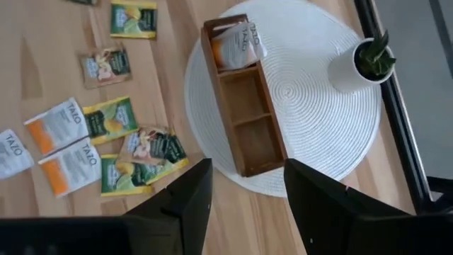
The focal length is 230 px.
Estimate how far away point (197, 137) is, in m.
0.390
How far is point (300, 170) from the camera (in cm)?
8.8
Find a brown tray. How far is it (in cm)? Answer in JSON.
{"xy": [248, 120], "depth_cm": 36.2}
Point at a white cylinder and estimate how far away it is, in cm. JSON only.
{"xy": [350, 71], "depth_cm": 36.7}
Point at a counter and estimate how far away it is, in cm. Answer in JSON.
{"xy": [42, 42], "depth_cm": 37.2}
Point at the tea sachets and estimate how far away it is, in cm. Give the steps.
Location: (106, 134)
Edge pixels: (88, 126), (134, 114)
Size in the image = sqrt((134 - 88)**2 + (126 - 114)**2) = 48 px
Physical size ~ 7.5 cm
Depth = focal length * physical size / size in the image = 230 * 7.5 / 48 = 35.9 cm
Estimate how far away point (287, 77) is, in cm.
41.8
